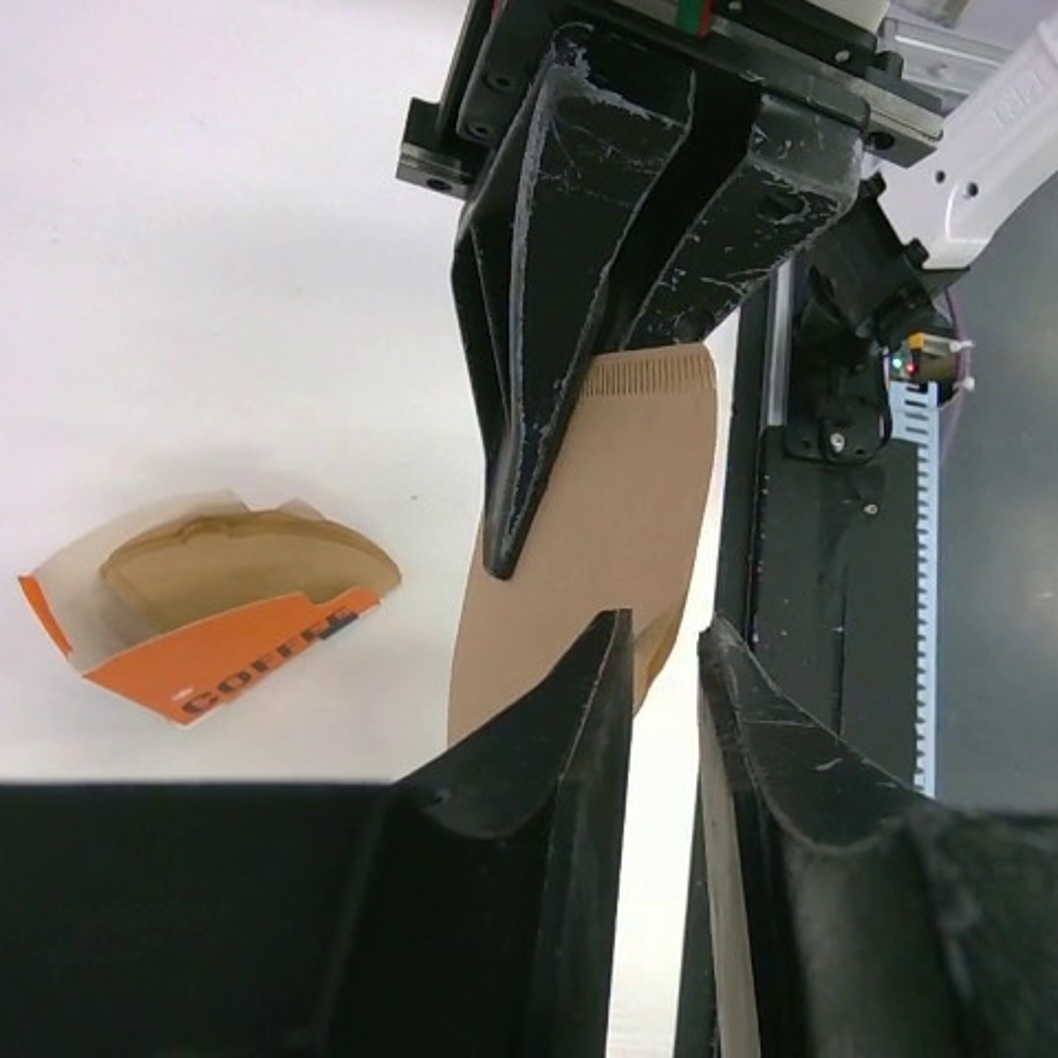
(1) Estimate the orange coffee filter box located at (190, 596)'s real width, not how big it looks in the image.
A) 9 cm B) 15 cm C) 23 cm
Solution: B
